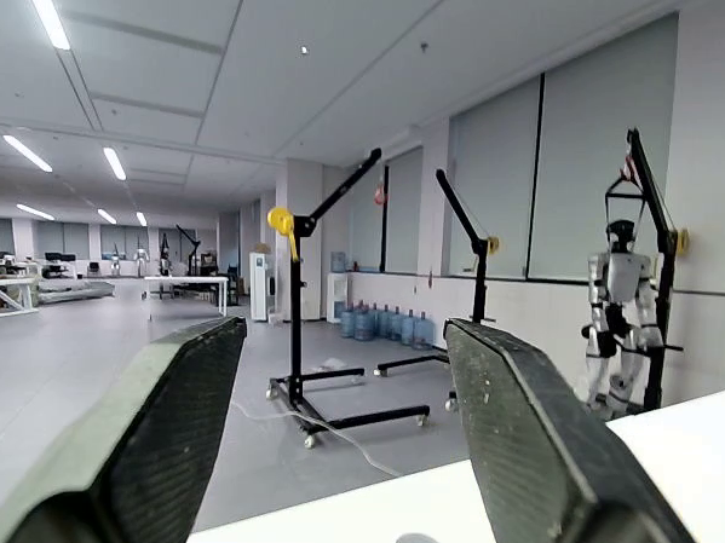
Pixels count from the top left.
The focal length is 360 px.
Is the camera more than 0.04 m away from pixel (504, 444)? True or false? True
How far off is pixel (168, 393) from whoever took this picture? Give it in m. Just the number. 0.06
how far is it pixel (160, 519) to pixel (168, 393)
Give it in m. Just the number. 0.02
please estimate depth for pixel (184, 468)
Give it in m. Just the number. 0.06
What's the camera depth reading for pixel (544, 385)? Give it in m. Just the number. 0.06
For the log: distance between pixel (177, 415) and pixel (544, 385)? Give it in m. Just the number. 0.06
